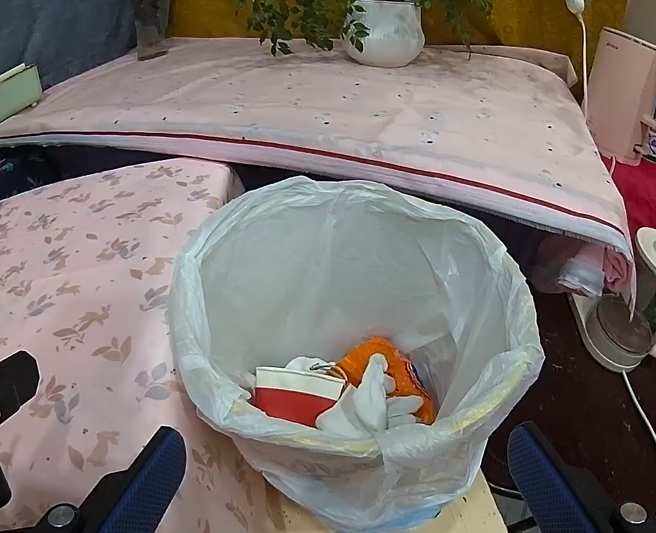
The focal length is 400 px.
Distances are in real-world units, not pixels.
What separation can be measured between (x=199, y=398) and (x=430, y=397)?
270 mm

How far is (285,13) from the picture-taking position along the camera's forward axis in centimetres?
60.3

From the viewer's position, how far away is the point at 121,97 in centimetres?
66.1

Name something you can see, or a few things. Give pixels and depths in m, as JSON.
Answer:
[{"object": "bin", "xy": [346, 248], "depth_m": 0.389}]

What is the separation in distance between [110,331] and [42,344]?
6.6cm

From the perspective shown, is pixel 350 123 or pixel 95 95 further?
pixel 95 95

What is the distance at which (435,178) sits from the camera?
1.202 ft

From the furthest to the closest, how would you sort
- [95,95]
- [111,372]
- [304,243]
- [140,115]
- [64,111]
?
1. [95,95]
2. [64,111]
3. [140,115]
4. [304,243]
5. [111,372]

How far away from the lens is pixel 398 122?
0.446m

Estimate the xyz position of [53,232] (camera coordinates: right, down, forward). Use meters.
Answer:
(-0.304, -0.048, 0.369)

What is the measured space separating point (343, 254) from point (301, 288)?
56 millimetres

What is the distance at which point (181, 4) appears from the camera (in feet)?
3.418

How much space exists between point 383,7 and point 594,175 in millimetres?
484

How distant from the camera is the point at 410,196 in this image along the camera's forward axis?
35.1 cm

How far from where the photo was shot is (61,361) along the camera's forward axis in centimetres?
23.7

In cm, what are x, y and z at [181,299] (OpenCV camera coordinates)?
(-9.6, 2.0, 25.0)

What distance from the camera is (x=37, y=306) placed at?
0.920ft

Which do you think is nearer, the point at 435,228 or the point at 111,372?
the point at 111,372
